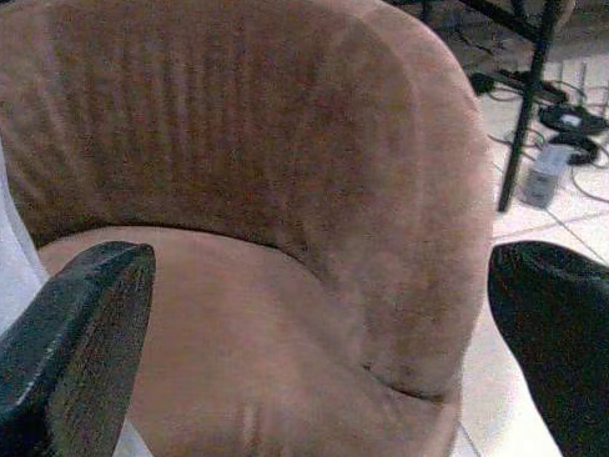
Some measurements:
**Question:** Measure the straight-line distance from the surface at column 365, row 160 to the surface at column 567, row 270.
**Answer:** around 48.0cm

**Question:** Quick one: depth of the surface at column 243, row 432?
**Answer:** around 52.3cm

**Question:** Compute the norm of the vector from the surface at column 276, row 10 to the surface at column 211, row 127.
**Answer:** around 18.2cm

